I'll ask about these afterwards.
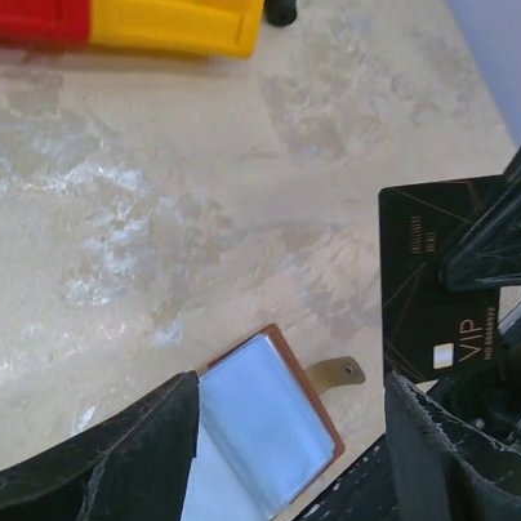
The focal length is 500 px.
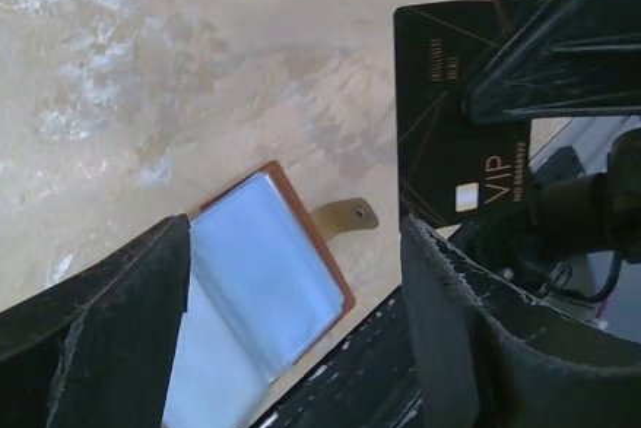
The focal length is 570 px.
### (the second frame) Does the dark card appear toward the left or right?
right

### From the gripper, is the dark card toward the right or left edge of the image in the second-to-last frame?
right

